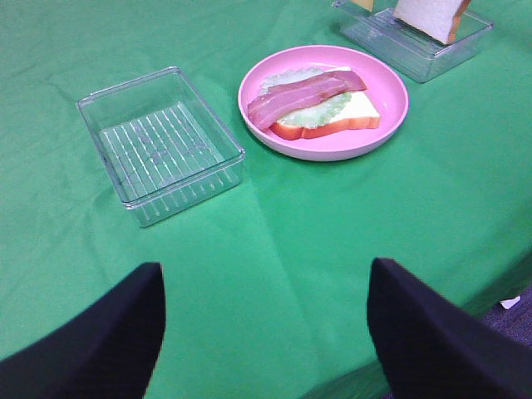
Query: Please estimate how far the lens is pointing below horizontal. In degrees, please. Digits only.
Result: 52
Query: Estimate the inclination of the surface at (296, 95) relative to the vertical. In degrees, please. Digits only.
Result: 86
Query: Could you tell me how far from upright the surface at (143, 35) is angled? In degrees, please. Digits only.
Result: 90
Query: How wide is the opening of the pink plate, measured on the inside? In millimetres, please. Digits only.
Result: 191
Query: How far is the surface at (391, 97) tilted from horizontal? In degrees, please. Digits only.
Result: 40
